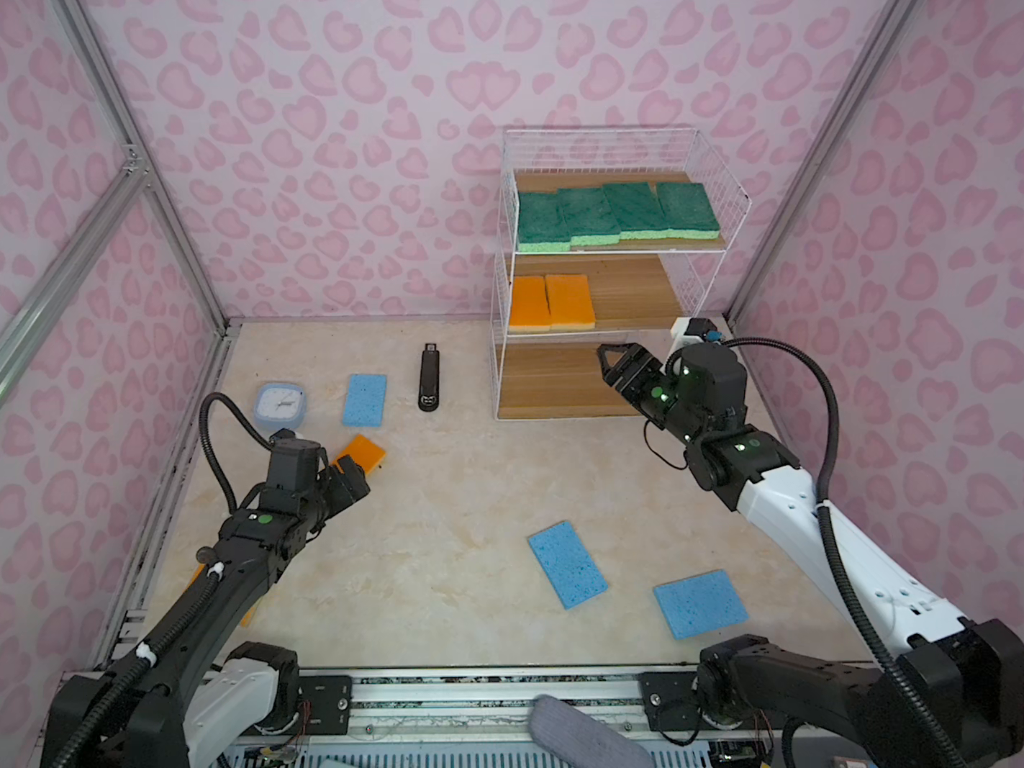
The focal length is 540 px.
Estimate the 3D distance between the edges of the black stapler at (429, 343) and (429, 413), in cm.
15.1
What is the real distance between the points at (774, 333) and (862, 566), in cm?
80.1
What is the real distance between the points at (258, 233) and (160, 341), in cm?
28.4
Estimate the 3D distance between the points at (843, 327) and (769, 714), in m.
0.642
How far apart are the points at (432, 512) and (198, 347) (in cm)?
65.6
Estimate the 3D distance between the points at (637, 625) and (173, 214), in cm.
108.5
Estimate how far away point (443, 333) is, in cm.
121.2
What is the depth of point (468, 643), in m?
0.805
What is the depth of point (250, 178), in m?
0.996
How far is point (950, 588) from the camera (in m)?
0.752
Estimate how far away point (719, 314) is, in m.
1.262
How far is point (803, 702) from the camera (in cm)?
54.1
